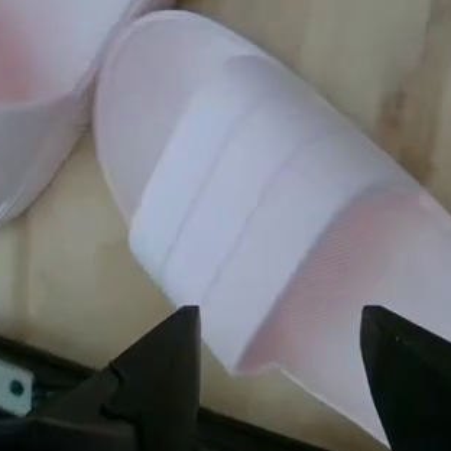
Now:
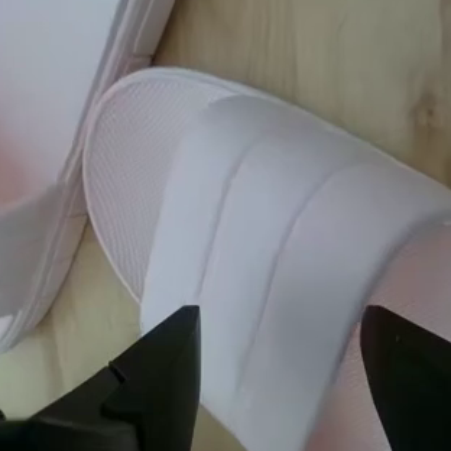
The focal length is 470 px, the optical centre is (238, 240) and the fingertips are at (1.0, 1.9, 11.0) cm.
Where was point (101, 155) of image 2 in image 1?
[121, 77]
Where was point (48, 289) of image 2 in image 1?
[34, 187]
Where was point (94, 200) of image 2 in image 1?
[103, 116]
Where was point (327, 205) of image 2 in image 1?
[305, 164]
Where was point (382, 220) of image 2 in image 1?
[342, 180]
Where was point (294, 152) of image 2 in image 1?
[292, 112]
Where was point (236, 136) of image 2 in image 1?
[245, 92]
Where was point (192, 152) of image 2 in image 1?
[205, 96]
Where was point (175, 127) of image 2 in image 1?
[193, 70]
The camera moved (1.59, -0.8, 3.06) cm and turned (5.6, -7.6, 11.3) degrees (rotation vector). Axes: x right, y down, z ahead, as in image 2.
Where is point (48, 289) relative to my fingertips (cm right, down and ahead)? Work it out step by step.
Match in image 1: (34, 187)
Lens distortion: small
Corrected for the turn = (34, 187) rotated by (-5.6, 7.6, -11.3) degrees = (103, 267)
Disparity in x = 103 - 48 = 55 px
Pixels from centre = 103 - 238 = -135 px
Depth = (focal length * move right - pixels from centre * move ahead) / disparity = (470 * 1.59 - (-135) * 3.06) / 55 = (747.3 - (-413.1)) / 55 = 1160.4 / 55 = 21.1 cm
Right of the camera = (x - centre x) * depth / focal length = (48 - 238) * 21.1 / 470 = -8.5 cm
Down from the camera = (y - centre y) * depth / focal length = (289 - 240) * 21.1 / 470 = 2.2 cm
Offset = (right, down, depth) - fingertips = (-8.5, 2.2, 21.1) - (1.0, 1.9, 11.0) = (-9.5, 0.3, 10.1) cm
Is that point where the fingertips would close? no
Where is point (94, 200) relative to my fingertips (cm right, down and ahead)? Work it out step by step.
Match in image 1: (103, 116)
Lens distortion: small
Corrected for the turn = (103, 116) rotated by (-5.6, 7.6, -11.3) degrees = (154, 188)
Disparity in x = 154 - 94 = 60 px
Pixels from centre = 154 - 238 = -84 px
Depth = (focal length * move right - pixels from centre * move ahead) / disparity = (470 * 1.59 - (-84) * 3.06) / 60 = (747.3 - (-257.04)) / 60 = 1004.34 / 60 = 16.7 cm
Right of the camera = (x - centre x) * depth / focal length = (94 - 238) * 16.7 / 470 = -5.1 cm
Down from the camera = (y - centre y) * depth / focal length = (200 - 240) * 16.7 / 470 = -1.4 cm
Offset = (right, down, depth) - fingertips = (-5.1, -1.4, 16.7) - (1.0, 1.9, 11.0) = (-6.1, -3.3, 5.7) cm
Is that point where the fingertips would close? no
